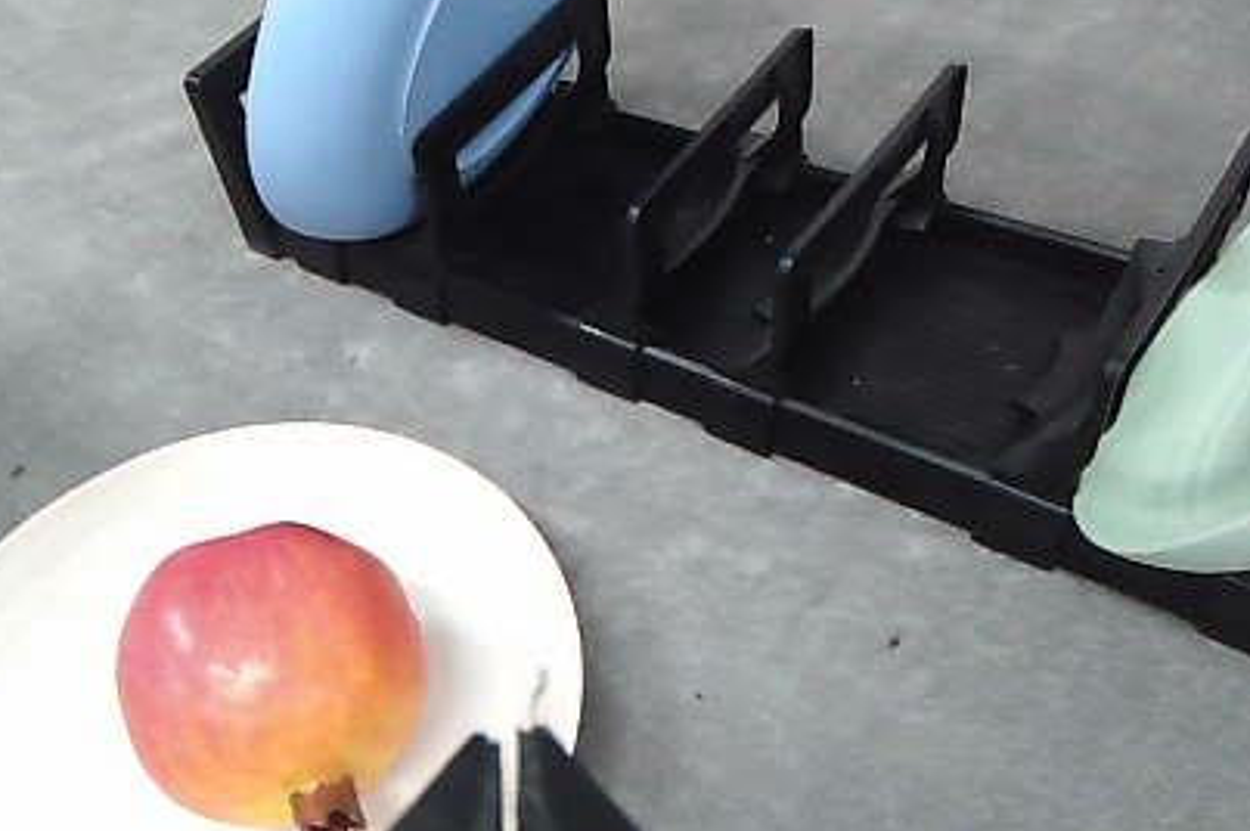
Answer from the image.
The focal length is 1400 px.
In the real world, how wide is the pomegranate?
3.1 in

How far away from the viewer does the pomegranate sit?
13.6 in

